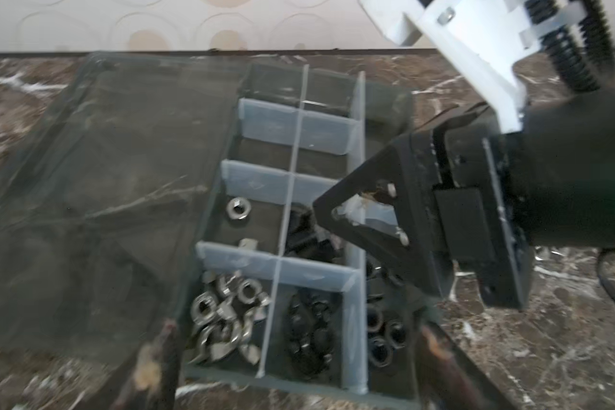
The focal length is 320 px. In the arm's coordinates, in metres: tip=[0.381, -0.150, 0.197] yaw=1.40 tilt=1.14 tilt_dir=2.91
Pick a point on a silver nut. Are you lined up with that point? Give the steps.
Silver nut: at (240, 206)
Spot straight below the gripper: (266, 386)
Offset right in the picture ≈ -0.031 m
Offset up in the picture ≈ 0.144 m
Picture right, in the arm's axes = (cos(yaw), sin(yaw)) = (cos(1.40), sin(1.40)) = (0.170, 0.985)
Picture up, in the arm's axes = (-sin(yaw), cos(yaw)) = (-0.985, 0.170)
Move = offset right · picture right + offset up · picture up = -0.031 · (0.170, 0.985) + 0.144 · (-0.985, 0.170) = (-0.147, -0.006) m
Goal = tip + move = (0.381, -0.150) + (-0.147, -0.006) = (0.234, -0.156) m
Distance to move = √((-0.147)² + (-0.006)²) = 0.147 m
Lined up (within 0.02 m)? 0.147 ≥ 0.02, so no
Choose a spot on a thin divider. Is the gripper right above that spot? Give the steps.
Thin divider: at (294, 152)
Spot straight below the gripper: (266, 386)
Offset right in the picture ≈ 0.017 m
Offset up in the picture ≈ 0.171 m
Picture right, in the arm's axes = (cos(yaw), sin(yaw)) = (cos(1.40), sin(1.40)) = (0.170, 0.985)
Picture up, in the arm's axes = (-sin(yaw), cos(yaw)) = (-0.985, 0.170)
Move = offset right · picture right + offset up · picture up = 0.017 · (0.170, 0.985) + 0.171 · (-0.985, 0.170) = (-0.166, 0.046) m
Goal = tip + move = (0.381, -0.150) + (-0.166, 0.046) = (0.215, -0.104) m
Distance to move = √((-0.166)² + 0.046²) = 0.172 m
Lined up (within 0.02 m)? 0.172 ≥ 0.02, so no
